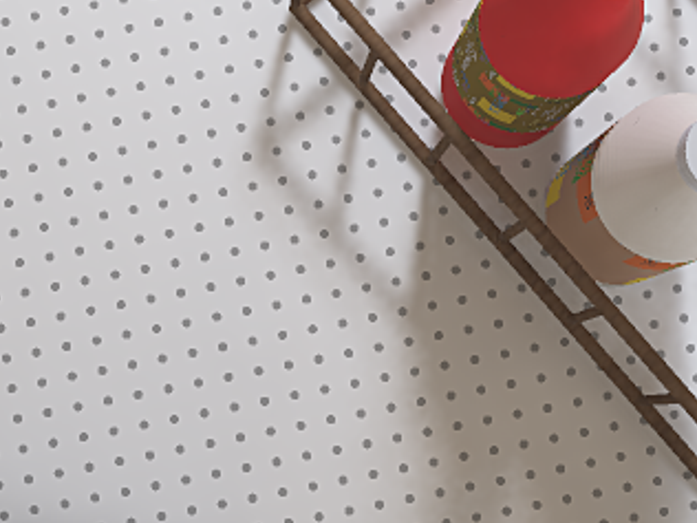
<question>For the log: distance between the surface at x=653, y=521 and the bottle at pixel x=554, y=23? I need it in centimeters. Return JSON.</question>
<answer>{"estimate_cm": 26.5}</answer>
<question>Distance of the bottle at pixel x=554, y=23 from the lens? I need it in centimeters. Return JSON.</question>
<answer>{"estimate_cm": 61.9}</answer>
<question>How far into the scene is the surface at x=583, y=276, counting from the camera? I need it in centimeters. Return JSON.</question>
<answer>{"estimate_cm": 70.0}</answer>
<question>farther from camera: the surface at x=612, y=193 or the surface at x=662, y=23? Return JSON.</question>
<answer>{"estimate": "surface at x=662, y=23"}</answer>
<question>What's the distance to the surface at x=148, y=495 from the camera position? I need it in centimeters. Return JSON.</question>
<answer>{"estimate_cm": 75.9}</answer>
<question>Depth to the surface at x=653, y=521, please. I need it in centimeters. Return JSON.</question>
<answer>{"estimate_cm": 77.6}</answer>
